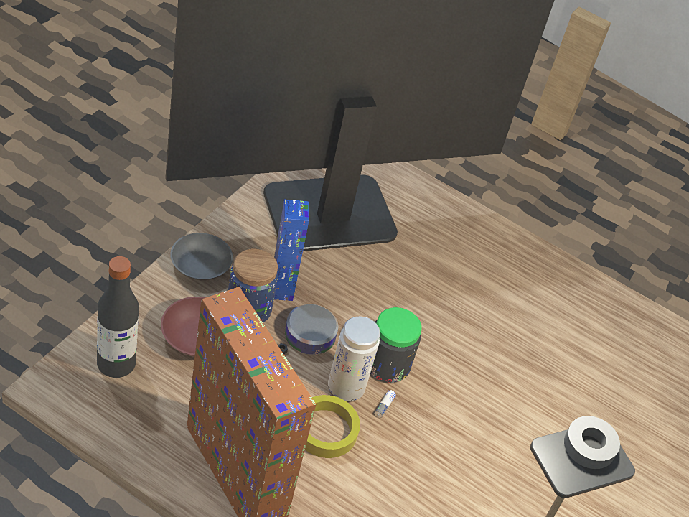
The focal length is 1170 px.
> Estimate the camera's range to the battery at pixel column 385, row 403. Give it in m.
1.85 meters
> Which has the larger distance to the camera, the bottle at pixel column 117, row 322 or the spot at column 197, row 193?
the spot at column 197, row 193
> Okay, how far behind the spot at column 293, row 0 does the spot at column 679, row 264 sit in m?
1.71 meters
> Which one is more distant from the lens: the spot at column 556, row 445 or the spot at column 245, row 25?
the spot at column 245, row 25
